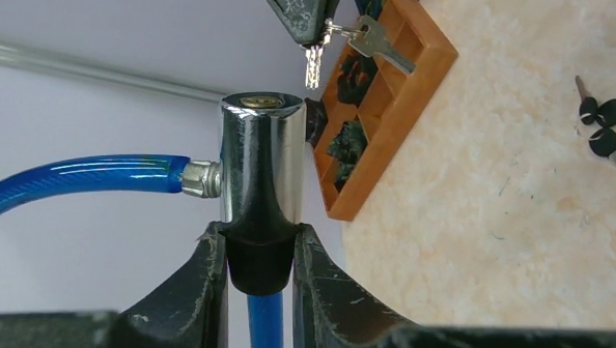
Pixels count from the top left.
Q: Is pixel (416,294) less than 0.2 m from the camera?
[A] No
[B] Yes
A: A
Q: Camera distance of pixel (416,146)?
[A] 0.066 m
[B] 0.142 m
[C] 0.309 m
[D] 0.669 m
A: D
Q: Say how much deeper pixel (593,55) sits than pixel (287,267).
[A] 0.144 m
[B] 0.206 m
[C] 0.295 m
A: C
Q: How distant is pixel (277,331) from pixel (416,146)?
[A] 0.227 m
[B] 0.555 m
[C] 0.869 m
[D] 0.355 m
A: B
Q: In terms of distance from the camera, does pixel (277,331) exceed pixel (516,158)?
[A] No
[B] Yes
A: A
